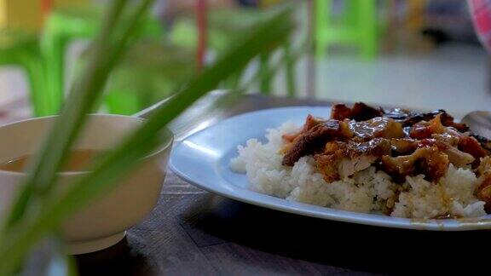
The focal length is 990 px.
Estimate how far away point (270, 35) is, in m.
0.352
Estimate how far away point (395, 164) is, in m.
0.532
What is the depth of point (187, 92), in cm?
35.7
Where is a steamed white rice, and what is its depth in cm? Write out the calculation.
Pixel: (355, 186)
Endpoints: (230, 163), (483, 206)
Apparent span = √((483 − 230)² + (206 − 163)²) = 257 px
Physical span ≈ 14.0 cm
Depth = focal length × physical span / apparent span = 990 × 14.0 / 257 = 53.9 cm
